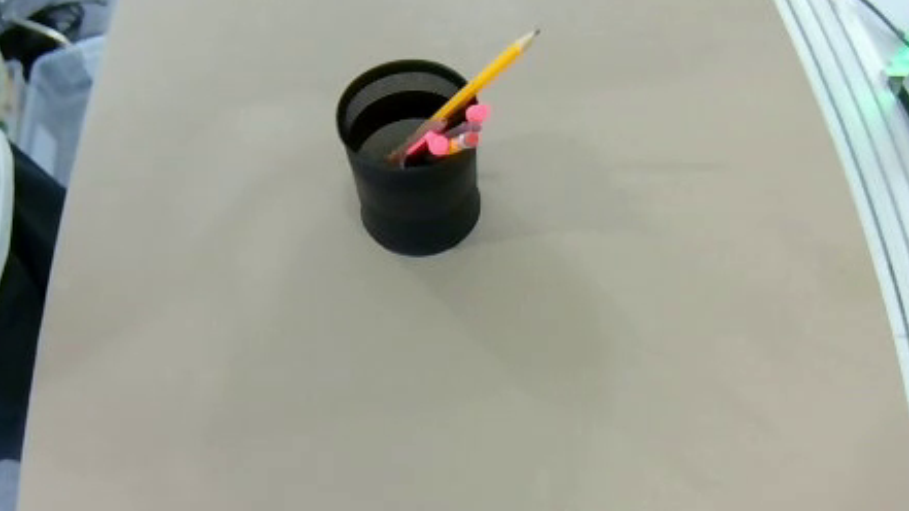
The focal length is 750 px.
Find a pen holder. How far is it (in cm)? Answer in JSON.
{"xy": [417, 207], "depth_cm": 43.7}
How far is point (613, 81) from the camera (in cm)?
52.0
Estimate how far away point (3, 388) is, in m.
0.77
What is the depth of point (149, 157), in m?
0.56
